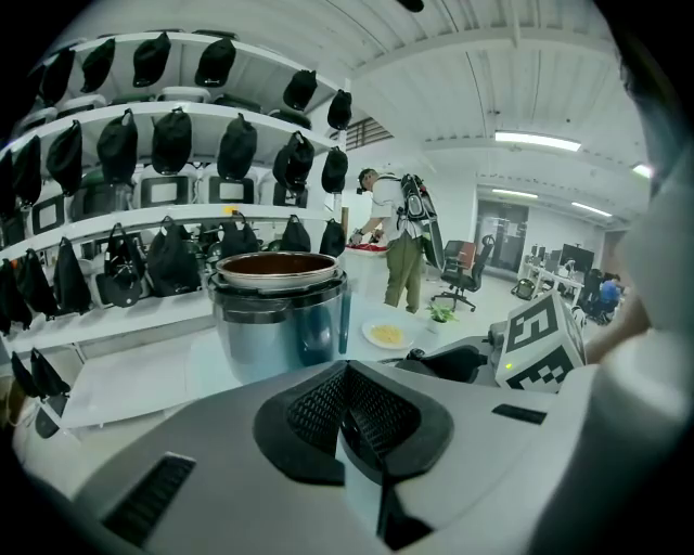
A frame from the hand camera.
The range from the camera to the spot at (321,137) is 71.3 cm.
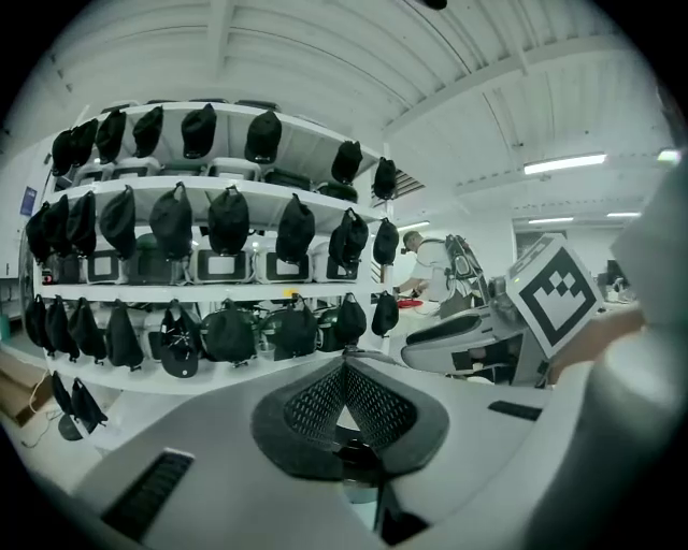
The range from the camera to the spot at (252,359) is 73.1 cm.
